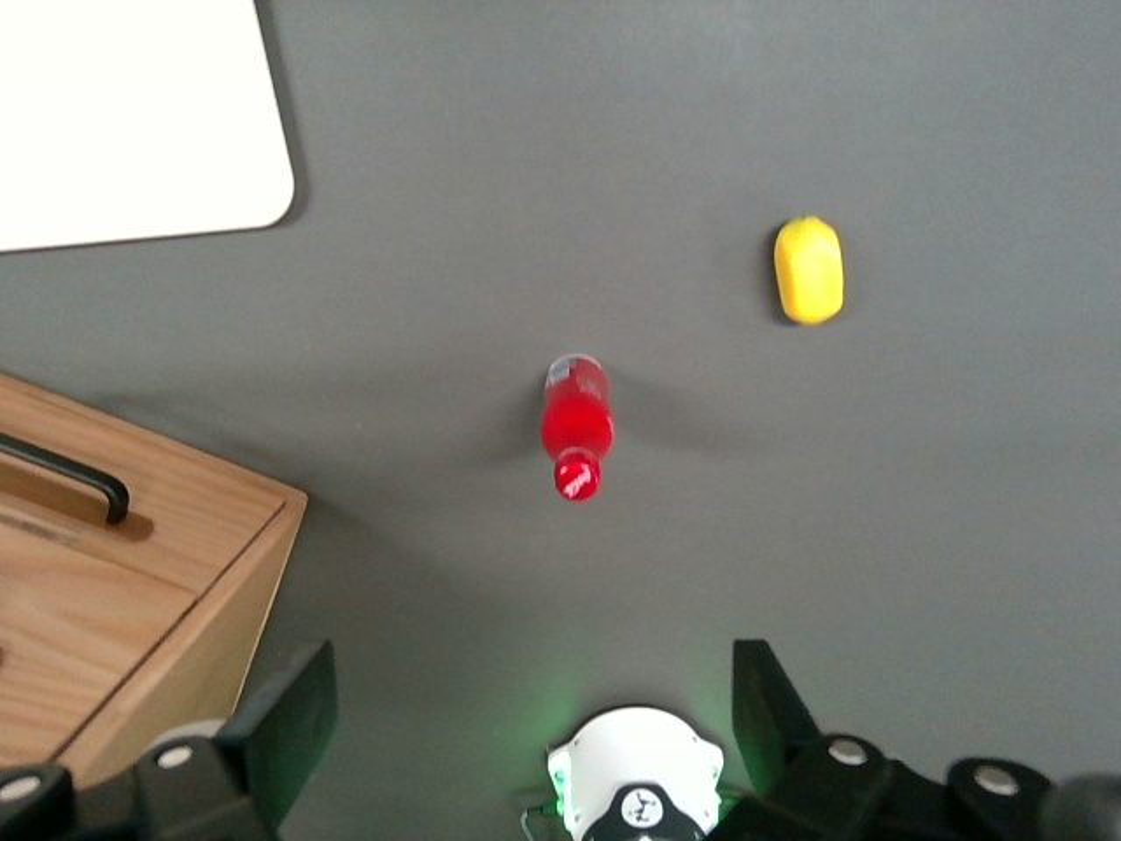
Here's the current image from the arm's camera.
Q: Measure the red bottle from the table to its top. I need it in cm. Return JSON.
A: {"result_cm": 18.7}
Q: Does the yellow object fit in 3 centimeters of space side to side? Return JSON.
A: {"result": false}
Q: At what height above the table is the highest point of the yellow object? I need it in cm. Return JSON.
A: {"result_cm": 4.6}
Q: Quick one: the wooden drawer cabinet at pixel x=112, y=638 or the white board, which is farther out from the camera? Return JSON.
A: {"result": "white board"}
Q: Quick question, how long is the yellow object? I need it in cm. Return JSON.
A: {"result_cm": 8.1}
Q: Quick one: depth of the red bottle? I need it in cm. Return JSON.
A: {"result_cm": 45.3}
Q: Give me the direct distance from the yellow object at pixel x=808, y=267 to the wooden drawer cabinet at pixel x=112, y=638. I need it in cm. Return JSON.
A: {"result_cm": 52.4}
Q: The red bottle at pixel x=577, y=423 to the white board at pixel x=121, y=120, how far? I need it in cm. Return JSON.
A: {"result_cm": 41.4}
